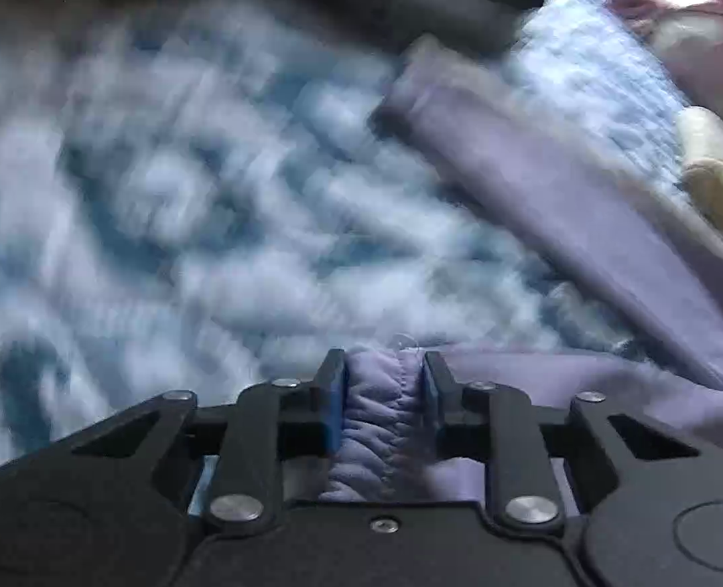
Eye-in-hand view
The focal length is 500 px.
In camera coordinates, pixel (x=135, y=94) has a depth of one hundred ninety-four millimetres.
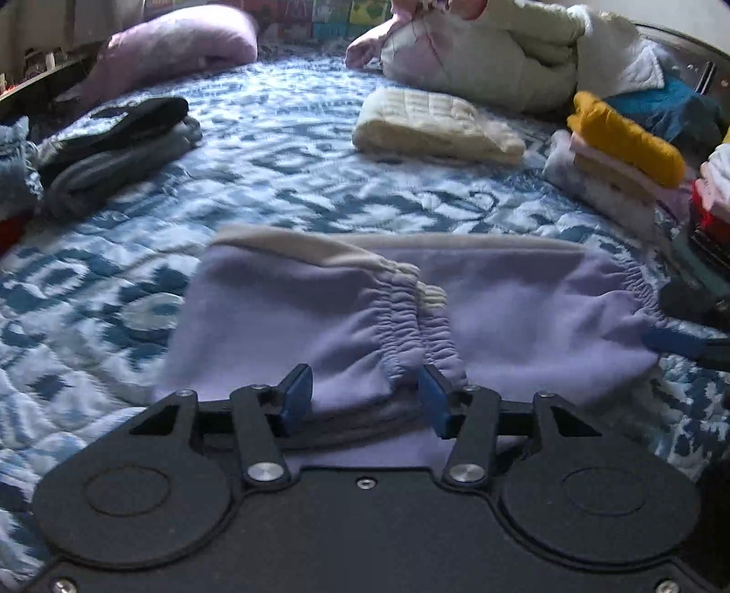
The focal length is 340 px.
In camera coordinates, the lavender fleece garment at (x=283, y=315) has a depth of one hundred ninety-four millimetres.
